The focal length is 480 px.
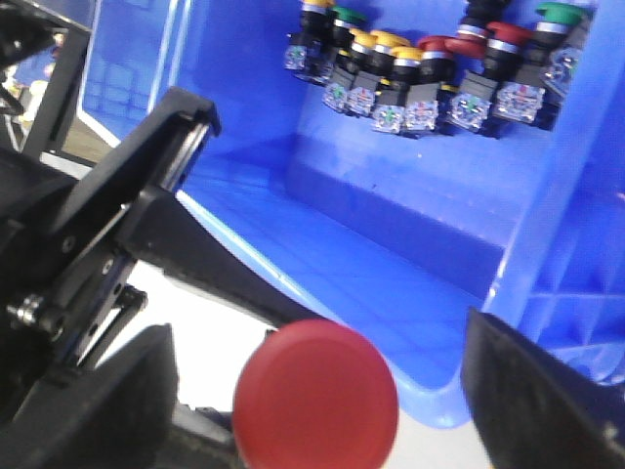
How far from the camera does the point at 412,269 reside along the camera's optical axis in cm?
41.3

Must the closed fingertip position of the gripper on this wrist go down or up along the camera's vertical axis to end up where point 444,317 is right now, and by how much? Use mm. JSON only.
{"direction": "down", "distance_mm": 27}

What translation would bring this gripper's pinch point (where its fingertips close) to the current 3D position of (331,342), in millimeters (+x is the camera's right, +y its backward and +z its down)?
(2, 5, -4)

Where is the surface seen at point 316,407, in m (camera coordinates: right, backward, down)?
(0.002, -0.107, 0.041)

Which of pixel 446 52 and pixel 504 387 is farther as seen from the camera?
pixel 446 52

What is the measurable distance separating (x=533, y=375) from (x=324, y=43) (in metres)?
0.466

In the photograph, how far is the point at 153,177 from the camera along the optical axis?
0.570 feet

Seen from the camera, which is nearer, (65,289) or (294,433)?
(294,433)

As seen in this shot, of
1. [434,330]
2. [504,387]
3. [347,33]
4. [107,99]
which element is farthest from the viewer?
[107,99]

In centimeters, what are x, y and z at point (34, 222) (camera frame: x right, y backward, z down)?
(-7.8, -13.8, 0.0)

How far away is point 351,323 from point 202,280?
11.2cm

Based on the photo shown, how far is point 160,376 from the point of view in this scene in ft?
0.346

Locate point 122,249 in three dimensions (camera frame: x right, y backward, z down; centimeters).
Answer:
(-6.4, -16.5, 0.9)

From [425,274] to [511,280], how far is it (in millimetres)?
227

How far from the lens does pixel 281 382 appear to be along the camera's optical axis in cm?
10.8

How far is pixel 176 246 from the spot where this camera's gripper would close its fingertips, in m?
0.060

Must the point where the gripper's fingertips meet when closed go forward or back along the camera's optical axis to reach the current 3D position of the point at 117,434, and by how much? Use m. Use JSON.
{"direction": "back", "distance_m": 0.030}

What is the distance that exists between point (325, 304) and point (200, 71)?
13.16 inches

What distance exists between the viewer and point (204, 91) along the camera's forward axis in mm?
508

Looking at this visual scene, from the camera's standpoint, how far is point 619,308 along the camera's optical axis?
9.45 inches

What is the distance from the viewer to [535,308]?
189 mm

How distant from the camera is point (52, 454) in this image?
66 millimetres

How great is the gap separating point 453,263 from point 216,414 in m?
0.277

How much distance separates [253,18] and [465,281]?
34.7cm

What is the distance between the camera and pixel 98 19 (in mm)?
819

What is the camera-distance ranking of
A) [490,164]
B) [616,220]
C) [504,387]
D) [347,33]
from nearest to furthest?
[504,387] < [616,220] < [490,164] < [347,33]

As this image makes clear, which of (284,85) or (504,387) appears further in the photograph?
(284,85)
